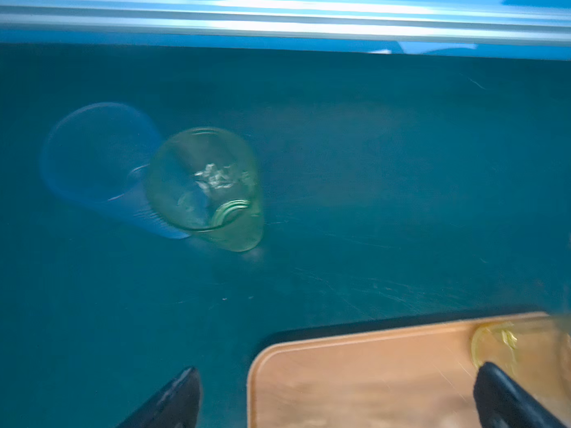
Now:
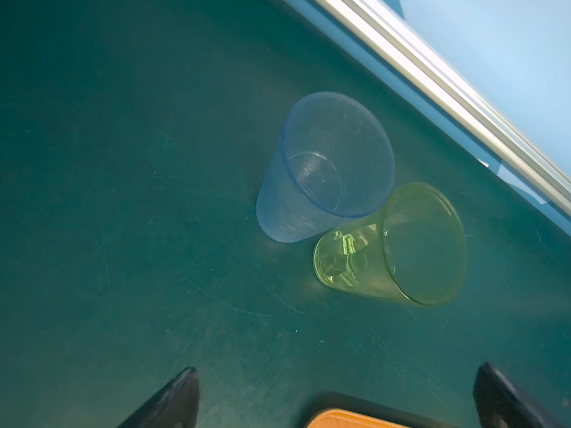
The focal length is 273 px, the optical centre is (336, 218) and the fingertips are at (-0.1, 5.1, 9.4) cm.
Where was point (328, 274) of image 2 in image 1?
[236, 244]
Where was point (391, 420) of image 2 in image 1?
[342, 333]
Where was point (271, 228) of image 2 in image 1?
[162, 232]
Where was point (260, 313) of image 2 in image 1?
[187, 299]
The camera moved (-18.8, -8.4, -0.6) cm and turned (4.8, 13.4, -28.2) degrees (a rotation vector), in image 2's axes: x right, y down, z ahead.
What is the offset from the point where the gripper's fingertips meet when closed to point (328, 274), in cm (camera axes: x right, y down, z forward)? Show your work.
In image 1: (236, 244)
Lens distortion: small
With the camera's turn undone = (236, 244) rotated by (-4.8, -13.4, 28.2) degrees = (151, 197)
Parallax in x = 151 − 328 = -177 px
Pixels from centre = 151 − 336 = -185 px
Depth = (focal length × move right − pixels from centre × move ahead) / parallax = (273 × (-18.8) − (-185) × (-0.6)) / (-177) = (-5132.4 − 111) / (-177) = -5243.4 / (-177) = 29.6 cm
Right of the camera ≈ -0.9 cm
Down from the camera ≈ 5.6 cm
From the fingertips = (right, down, depth) − fingertips = (-0.9, 5.6, 29.6) − (-0.1, 5.1, 9.4) = (-0.8, 0.5, 20.2) cm
Would closing now pinch that exact spot? no
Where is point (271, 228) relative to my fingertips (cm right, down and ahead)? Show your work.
In image 1: (162, 232)
Lens distortion: small
With the camera's turn undone = (162, 232) rotated by (-4.8, -13.4, 28.2) degrees = (71, 141)
Parallax in x = 71 − 271 = -200 px
Pixels from centre = 71 − 336 = -265 px
Depth = (focal length × move right − pixels from centre × move ahead) / parallax = (273 × (-18.8) − (-265) × (-0.6)) / (-200) = (-5132.4 − 159) / (-200) = -5291.4 / (-200) = 26.5 cm
Right of the camera ≈ -6.3 cm
Down from the camera ≈ 0.8 cm
From the fingertips = (right, down, depth) − fingertips = (-6.3, 0.8, 26.5) − (-0.1, 5.1, 9.4) = (-6.2, -4.3, 17.1) cm
Would closing now pinch that exact spot? no
